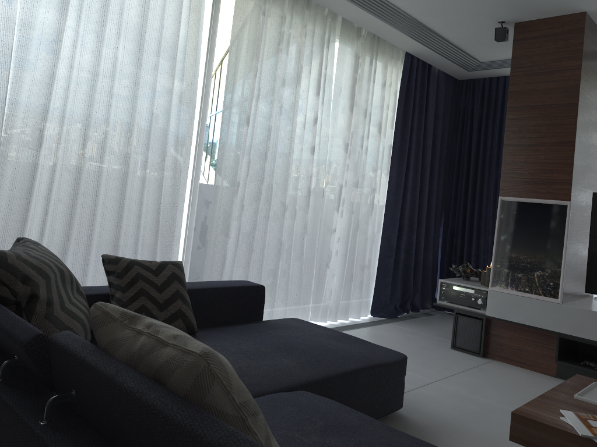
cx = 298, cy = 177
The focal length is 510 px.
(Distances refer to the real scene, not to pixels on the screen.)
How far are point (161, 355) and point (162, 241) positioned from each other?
7.50 ft

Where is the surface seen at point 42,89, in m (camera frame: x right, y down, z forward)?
(-1.31, -0.45, 2.64)

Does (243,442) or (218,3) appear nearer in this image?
(243,442)

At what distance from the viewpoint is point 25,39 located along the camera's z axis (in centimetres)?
259

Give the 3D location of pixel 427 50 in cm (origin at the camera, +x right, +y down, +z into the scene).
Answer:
(122, -120, 486)

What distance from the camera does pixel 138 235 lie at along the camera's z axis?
3080 millimetres

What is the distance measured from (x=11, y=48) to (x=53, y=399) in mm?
1996

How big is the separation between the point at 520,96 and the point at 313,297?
224 cm

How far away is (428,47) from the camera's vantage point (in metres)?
4.74

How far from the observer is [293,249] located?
13.3 feet

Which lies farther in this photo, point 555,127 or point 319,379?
point 555,127

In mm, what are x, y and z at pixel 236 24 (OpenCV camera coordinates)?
(-419, -1048, 3511)

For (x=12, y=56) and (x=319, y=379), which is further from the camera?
(x=12, y=56)

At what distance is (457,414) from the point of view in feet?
8.69

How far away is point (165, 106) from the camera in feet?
10.4

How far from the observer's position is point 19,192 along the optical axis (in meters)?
2.61

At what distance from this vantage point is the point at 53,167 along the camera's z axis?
2710 mm

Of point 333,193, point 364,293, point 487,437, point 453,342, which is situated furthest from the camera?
point 364,293

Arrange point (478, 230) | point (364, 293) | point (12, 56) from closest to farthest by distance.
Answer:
1. point (12, 56)
2. point (364, 293)
3. point (478, 230)

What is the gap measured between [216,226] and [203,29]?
4.39 feet

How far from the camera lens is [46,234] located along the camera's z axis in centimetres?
274

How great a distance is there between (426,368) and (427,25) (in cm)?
265

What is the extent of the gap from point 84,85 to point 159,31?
0.59 m
